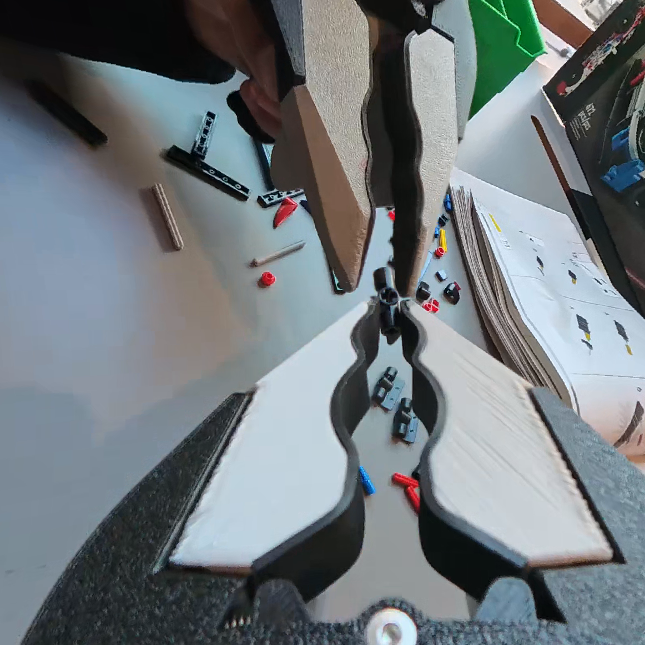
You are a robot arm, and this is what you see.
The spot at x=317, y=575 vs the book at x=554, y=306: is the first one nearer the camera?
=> Yes.
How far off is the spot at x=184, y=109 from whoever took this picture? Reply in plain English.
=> The spot at x=184, y=109 sits 11.9 inches from the camera.
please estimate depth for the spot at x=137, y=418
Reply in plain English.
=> The camera is separated from the spot at x=137, y=418 by 8.1 inches.
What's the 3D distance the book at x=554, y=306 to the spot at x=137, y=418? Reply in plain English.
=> The direct distance between the book at x=554, y=306 and the spot at x=137, y=418 works out to 11.2 inches.
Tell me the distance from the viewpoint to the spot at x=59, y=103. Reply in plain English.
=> Seen from the camera, the spot at x=59, y=103 lies at a depth of 10.1 inches.
